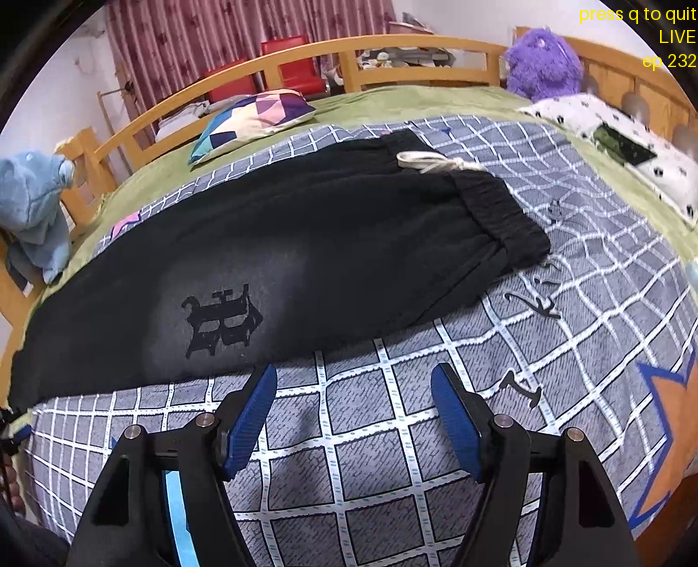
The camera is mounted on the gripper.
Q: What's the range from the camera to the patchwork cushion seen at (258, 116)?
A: About 0.551m.
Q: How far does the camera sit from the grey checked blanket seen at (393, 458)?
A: About 0.122m.
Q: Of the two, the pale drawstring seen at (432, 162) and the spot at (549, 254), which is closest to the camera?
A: The spot at (549, 254).
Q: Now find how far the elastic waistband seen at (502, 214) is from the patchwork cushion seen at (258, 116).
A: About 0.657m.
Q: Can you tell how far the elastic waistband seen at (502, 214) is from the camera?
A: About 0.192m.
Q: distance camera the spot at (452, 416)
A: About 0.087m.
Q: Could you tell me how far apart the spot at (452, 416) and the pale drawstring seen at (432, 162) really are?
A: About 0.254m.
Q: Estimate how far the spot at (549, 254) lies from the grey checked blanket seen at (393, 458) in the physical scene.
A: About 0.198m.
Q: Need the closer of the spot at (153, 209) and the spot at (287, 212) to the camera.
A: The spot at (287, 212).
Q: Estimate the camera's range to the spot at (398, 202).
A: About 0.216m.
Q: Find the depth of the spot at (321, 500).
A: About 0.111m.
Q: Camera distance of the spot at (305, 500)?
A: About 0.112m.
